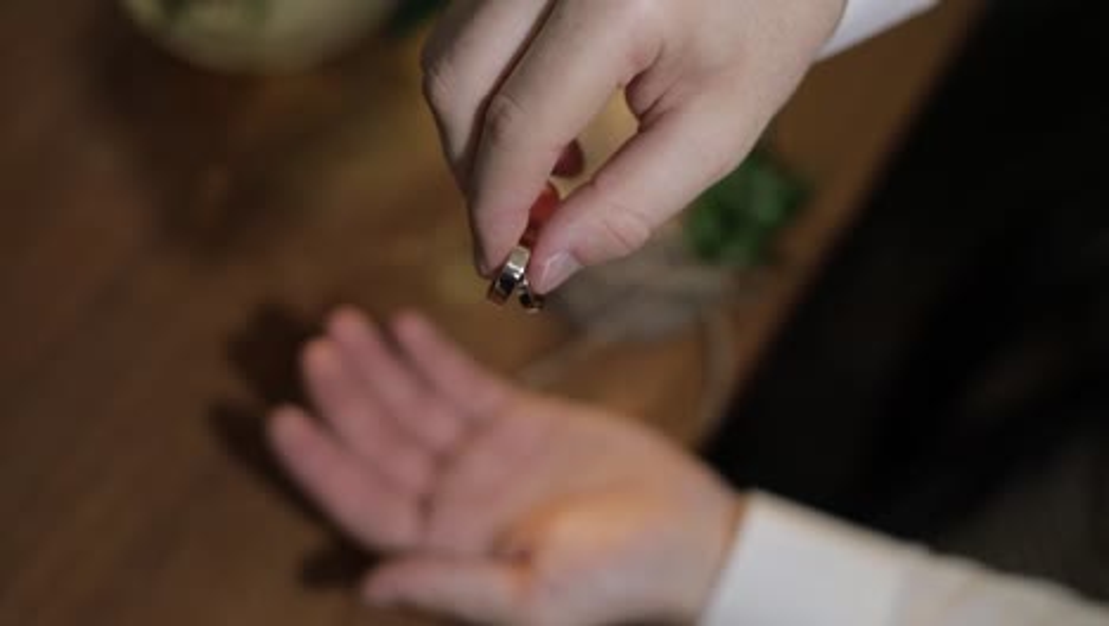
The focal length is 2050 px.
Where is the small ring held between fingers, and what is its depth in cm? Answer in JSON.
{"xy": [515, 280], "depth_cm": 64.1}
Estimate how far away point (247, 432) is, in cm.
82.5
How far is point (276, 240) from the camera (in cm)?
86.6
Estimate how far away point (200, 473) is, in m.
0.813
